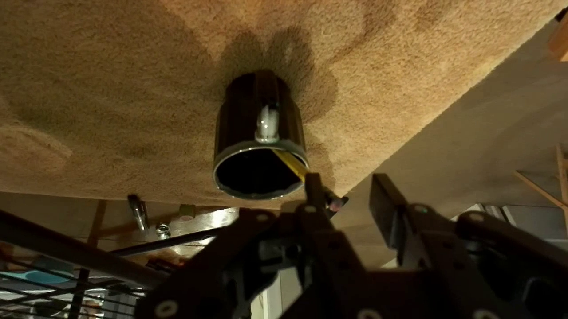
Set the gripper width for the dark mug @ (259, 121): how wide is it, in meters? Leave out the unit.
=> 0.064
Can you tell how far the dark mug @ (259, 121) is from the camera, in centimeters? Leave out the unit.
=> 20.6
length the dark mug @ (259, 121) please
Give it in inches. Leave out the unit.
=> 4.2
